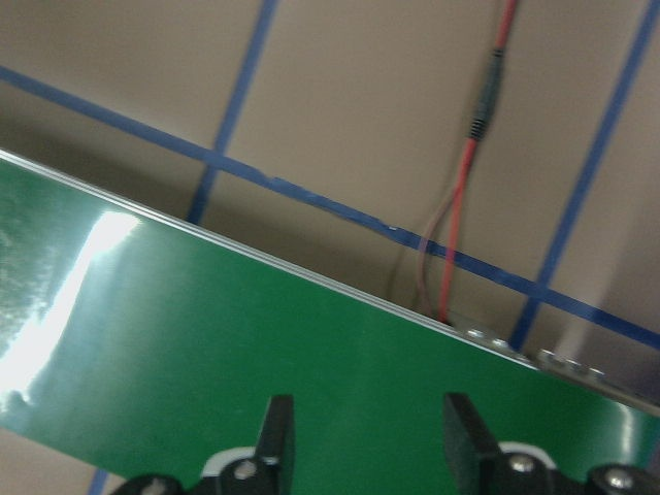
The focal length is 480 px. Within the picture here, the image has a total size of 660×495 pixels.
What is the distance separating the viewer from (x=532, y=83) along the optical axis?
1.018 ft

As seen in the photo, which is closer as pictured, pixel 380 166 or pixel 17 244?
pixel 17 244

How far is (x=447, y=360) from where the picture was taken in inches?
10.22

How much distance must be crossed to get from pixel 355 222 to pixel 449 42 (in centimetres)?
13.1

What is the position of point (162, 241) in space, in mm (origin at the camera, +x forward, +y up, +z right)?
(262, 3, -93)

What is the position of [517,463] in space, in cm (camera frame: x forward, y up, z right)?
(11.0, -5.0, 4.2)

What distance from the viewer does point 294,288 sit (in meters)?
0.262

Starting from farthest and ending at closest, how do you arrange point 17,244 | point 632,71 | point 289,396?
point 632,71 → point 17,244 → point 289,396

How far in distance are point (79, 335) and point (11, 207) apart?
78 mm

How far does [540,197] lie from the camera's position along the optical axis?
31.6 centimetres

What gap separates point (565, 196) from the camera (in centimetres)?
31.5

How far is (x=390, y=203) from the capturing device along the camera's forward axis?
1.060ft

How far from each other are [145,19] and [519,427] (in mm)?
345

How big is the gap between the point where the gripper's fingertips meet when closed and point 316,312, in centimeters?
10.7

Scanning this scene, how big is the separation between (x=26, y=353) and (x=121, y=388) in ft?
0.185

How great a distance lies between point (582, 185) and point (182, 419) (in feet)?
0.943

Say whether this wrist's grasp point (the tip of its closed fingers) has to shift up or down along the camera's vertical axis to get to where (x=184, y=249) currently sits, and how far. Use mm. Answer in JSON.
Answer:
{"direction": "up", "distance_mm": 57}

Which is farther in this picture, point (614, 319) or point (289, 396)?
point (614, 319)

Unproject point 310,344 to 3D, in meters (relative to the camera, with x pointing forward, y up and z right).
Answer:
(0.264, -0.054, -0.012)

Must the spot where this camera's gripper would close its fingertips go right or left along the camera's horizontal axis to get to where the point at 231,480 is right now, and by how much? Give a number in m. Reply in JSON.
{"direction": "left", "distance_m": 0.034}

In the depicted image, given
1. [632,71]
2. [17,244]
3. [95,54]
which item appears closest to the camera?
[17,244]

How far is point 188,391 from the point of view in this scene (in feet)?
0.887

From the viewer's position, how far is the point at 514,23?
308 mm

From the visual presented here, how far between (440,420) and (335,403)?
0.191 ft

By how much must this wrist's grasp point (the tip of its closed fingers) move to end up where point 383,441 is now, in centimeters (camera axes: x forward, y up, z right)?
(10.5, -5.0, 1.6)

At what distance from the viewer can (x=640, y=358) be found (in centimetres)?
32.1

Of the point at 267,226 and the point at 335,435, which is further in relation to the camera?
the point at 267,226
